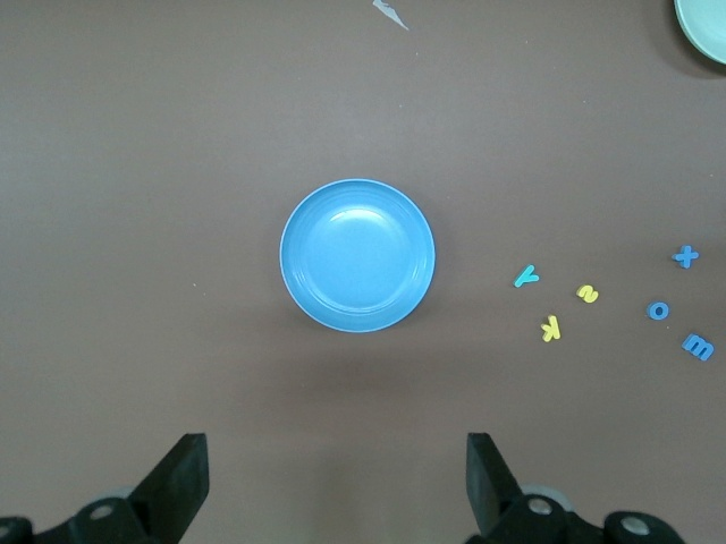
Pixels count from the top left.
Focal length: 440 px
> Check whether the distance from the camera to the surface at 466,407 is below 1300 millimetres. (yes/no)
yes
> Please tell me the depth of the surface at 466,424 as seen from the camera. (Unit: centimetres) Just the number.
61.9
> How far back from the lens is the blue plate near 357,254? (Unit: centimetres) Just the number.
57.9
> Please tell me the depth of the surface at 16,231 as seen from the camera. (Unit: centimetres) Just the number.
58.9
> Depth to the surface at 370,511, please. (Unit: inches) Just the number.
25.3
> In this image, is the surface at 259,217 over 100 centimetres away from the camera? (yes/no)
no
